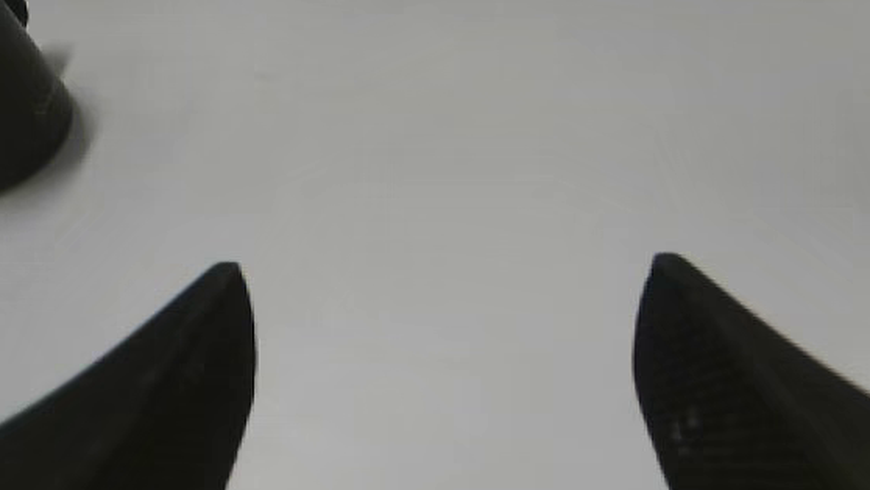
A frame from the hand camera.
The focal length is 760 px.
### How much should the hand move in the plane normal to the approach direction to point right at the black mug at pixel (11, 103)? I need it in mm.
208 millimeters to the left, 57 millimeters down.

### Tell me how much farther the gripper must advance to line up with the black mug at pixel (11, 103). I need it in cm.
~25.8 centimeters.

